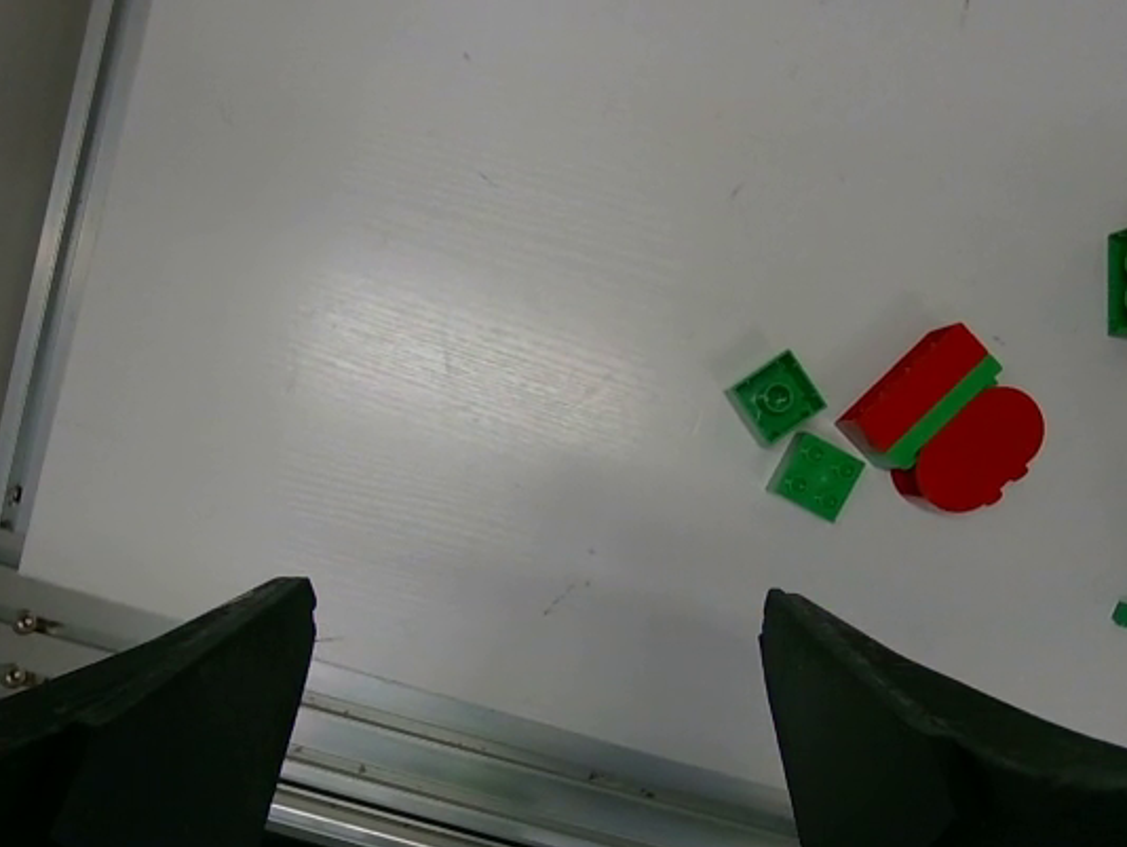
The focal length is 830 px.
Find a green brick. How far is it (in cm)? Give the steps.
Position in the image: (815, 476)
Endpoints: (785, 459), (850, 493)
Size in the image = sqrt((850 - 785)^2 + (493 - 459)^2) = 73 px
Actual size ≈ 3.4 cm
Distance = focal length * actual size / size in the image = 830 * 3.4 / 73 = 38.7 cm
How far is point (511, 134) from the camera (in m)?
0.390
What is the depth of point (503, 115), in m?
0.389
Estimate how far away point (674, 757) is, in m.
0.411
